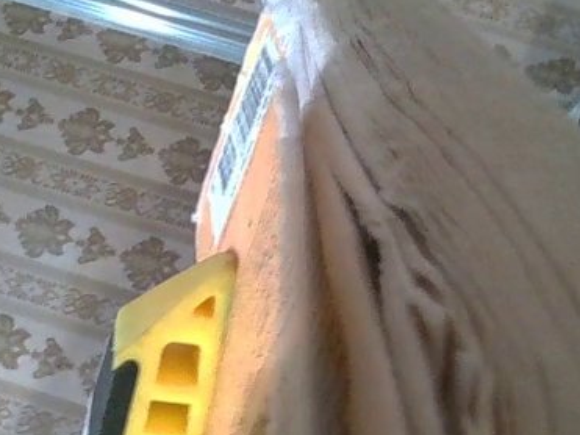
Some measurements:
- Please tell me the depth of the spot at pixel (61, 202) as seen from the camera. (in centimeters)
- 73.2 cm
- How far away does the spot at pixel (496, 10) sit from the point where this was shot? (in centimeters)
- 70.0 cm
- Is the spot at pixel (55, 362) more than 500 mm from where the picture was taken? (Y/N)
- Y
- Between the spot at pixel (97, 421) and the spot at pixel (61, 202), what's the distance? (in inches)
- 25.6 in
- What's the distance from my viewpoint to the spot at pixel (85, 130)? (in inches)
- 30.3 in
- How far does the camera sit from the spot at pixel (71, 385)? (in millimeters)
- 658 mm
